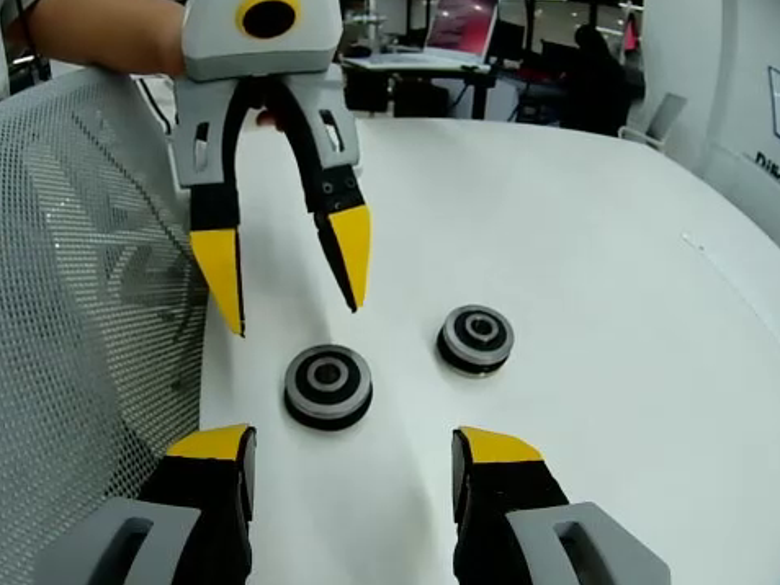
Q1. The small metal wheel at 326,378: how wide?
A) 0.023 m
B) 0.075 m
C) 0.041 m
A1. C

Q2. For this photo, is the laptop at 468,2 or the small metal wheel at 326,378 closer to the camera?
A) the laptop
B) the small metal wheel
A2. B

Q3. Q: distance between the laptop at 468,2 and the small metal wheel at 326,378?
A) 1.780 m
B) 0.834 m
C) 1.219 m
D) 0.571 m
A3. B

